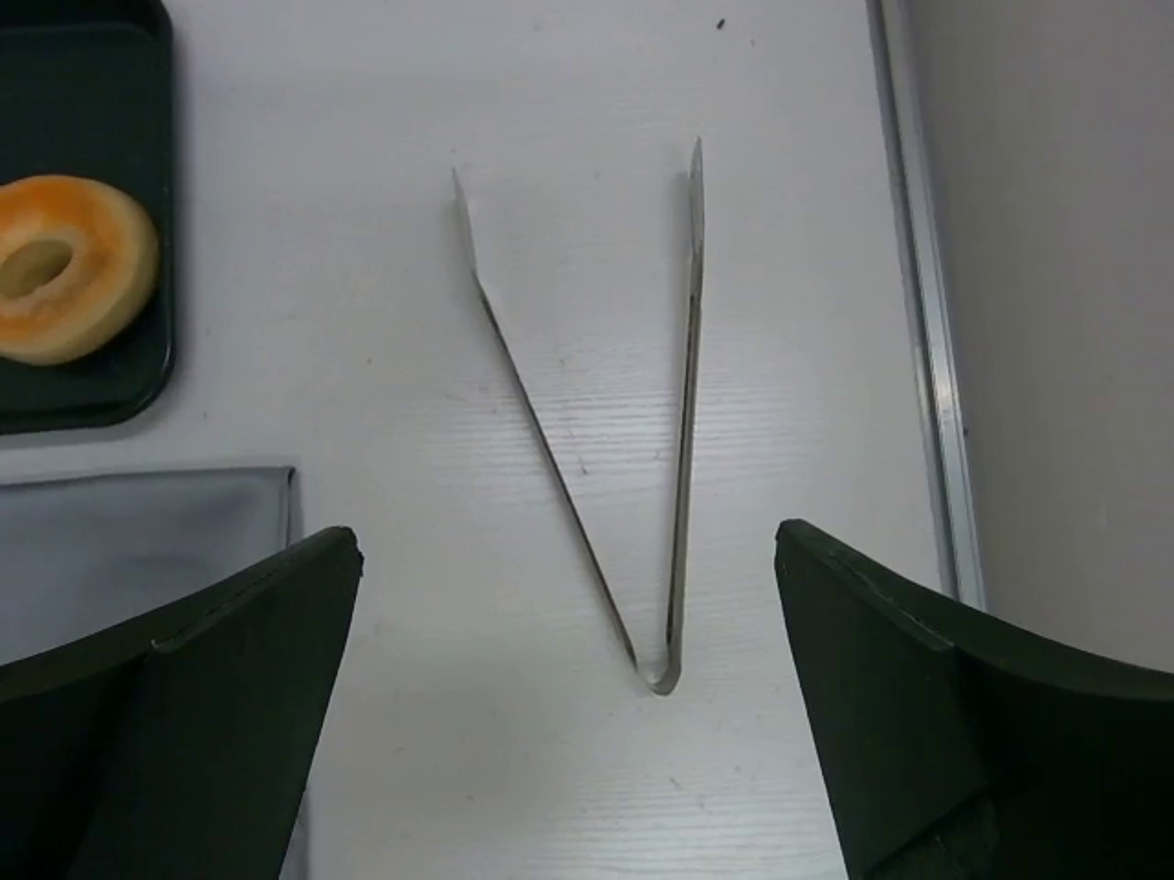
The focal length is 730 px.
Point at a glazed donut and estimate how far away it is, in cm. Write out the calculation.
Pixel: (79, 246)
Endpoints: (78, 178), (78, 356)
Apparent span = 356 − 178 = 178 px
Physical span ≈ 8.3 cm
Distance = focal length × physical span / apparent span = 730 × 8.3 / 178 = 34.0 cm
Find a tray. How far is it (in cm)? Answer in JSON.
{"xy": [83, 63], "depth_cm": 38.3}
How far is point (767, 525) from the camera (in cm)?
36.2
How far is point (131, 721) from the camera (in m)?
0.077
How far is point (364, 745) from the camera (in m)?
0.343
